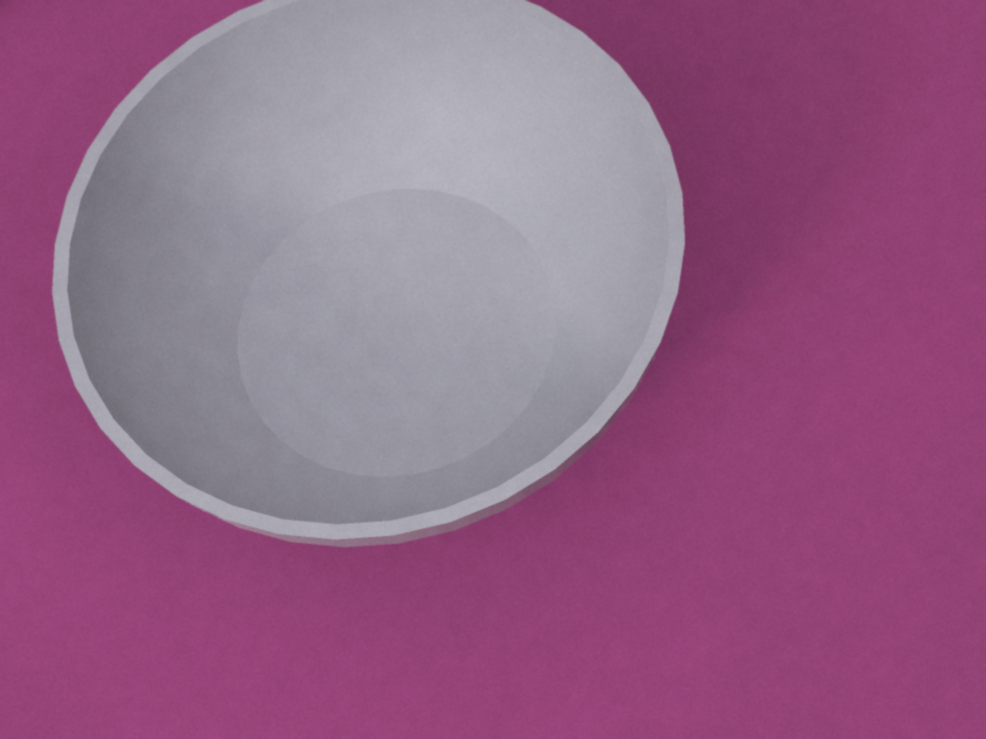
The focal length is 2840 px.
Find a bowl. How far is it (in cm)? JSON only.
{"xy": [369, 264], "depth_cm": 59.0}
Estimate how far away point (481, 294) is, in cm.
58.4
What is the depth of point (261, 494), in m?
0.556
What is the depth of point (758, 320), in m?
0.577
